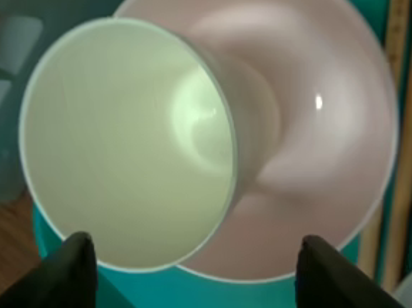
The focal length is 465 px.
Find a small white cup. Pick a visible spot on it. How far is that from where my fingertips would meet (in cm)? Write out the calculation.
Where the fingertips would meet: pixel (193, 259), depth ≈ 9.5 cm
Small white cup: pixel (124, 140), depth ≈ 17.9 cm
Forward = object depth − fingertip depth = 17.9 − 9.5 = 8.4 cm
Right of the fingertips ≈ -2.7 cm
Down from the fingertips ≈ -1.5 cm
Distance = √(forward² + right² + down²) = √(8.4² + (-2.7)² + (-1.5)²) = 8.9 cm
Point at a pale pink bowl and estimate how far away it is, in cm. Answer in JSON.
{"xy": [312, 122], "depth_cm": 20.0}
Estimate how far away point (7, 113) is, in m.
0.22
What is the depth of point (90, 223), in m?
0.15
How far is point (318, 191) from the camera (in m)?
0.19
